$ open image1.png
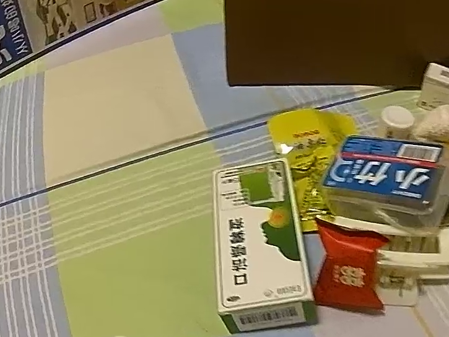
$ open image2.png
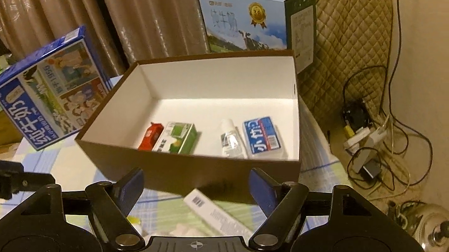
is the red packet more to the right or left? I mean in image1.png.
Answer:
right
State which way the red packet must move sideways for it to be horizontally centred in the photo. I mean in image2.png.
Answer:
right
